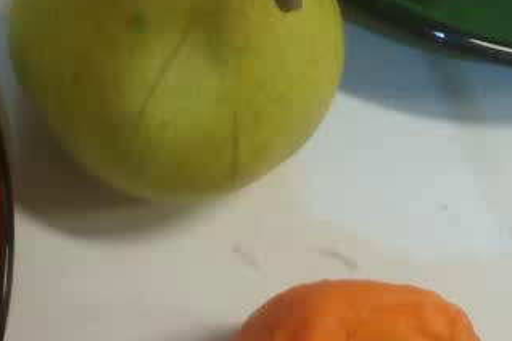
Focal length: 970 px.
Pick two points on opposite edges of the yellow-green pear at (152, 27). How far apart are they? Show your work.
Real size: about 7.5 cm
Edge pixels: (10, 27), (343, 27)
Size in the image = 343 - 10 = 333 px
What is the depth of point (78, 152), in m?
0.22
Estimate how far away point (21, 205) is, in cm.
24.2
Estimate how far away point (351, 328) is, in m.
0.19
